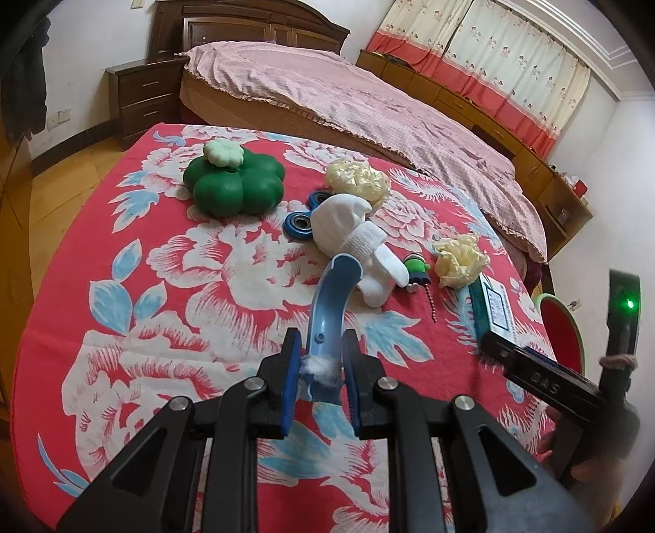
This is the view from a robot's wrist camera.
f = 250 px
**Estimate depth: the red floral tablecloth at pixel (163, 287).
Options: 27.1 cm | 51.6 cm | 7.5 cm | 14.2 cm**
14.2 cm

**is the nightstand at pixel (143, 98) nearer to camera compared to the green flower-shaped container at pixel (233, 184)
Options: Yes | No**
No

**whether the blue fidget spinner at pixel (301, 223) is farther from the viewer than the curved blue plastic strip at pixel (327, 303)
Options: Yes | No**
Yes

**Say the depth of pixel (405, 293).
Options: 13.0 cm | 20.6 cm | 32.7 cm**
20.6 cm

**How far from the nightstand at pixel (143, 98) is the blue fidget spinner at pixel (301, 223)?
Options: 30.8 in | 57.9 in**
57.9 in

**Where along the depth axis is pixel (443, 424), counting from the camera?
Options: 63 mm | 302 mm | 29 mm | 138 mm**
63 mm

